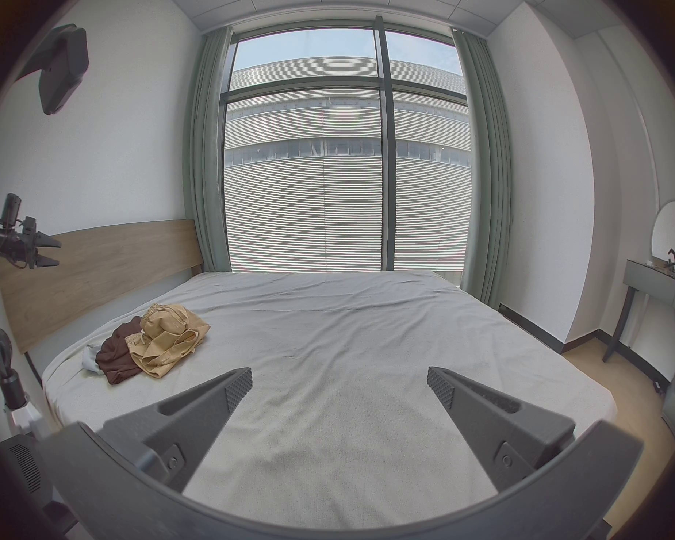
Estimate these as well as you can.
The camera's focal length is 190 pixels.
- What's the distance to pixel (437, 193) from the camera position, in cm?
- 136.2 cm
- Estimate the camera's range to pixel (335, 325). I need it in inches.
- 27.6 in
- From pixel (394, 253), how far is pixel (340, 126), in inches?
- 45.1 in
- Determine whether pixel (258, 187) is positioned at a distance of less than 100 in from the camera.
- yes
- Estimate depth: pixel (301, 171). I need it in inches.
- 56.5 in
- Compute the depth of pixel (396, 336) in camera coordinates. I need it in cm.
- 61.2 cm
